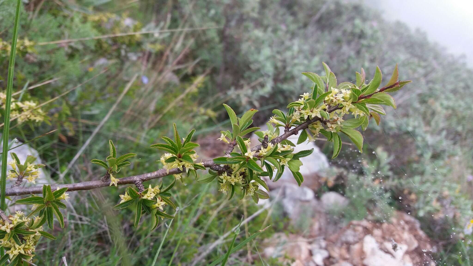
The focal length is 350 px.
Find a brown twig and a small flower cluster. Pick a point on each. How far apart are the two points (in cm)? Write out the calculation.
Brown twig: pixel (152, 175), depth ≈ 23.0 cm
Small flower cluster: pixel (148, 196), depth ≈ 22.5 cm
Gap across the image ≈ 1.3 cm
Depth gap = 23.0 - 22.5 = 0.5 cm
Total distance = √(gap across the image² + depth gap²) = √(1.3² + 0.5²) = 1.4 cm
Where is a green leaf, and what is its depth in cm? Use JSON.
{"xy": [374, 82], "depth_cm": 22.0}
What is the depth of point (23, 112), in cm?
31.6
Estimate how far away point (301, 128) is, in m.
0.238
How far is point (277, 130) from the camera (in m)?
0.243
